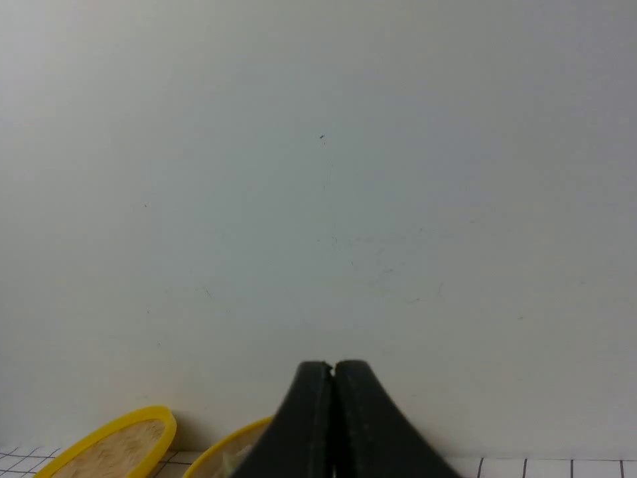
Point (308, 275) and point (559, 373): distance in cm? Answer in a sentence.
From point (308, 275) to point (559, 373) it is 25.7 centimeters.
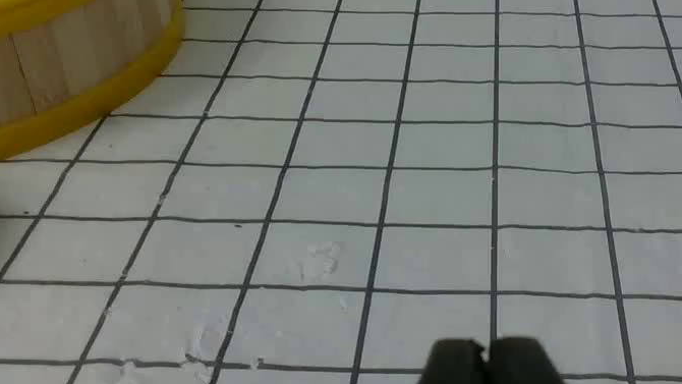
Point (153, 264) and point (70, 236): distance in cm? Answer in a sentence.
From point (153, 264) to point (70, 236) it is 4.2 centimeters.
